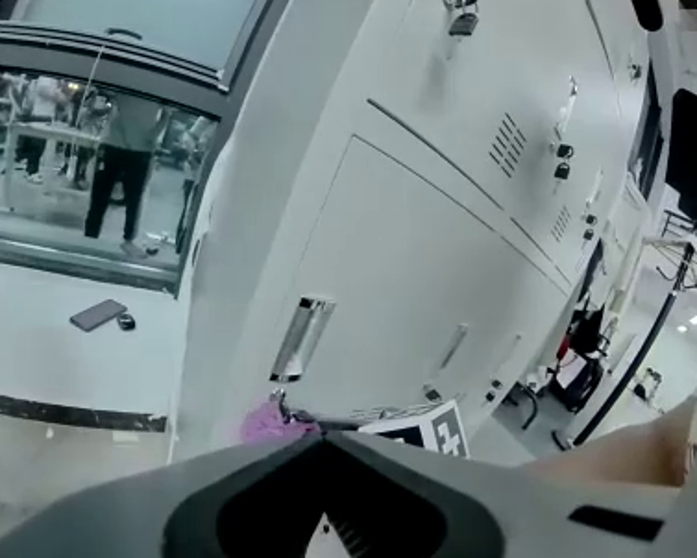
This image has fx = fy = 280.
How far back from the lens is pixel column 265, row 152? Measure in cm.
29.5 centimeters

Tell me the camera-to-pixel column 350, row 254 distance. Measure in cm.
26.8 centimeters

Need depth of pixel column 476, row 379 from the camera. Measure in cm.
61.0 centimeters

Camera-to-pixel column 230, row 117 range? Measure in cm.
76.0 centimeters

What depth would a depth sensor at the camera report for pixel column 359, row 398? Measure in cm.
38.8 centimeters

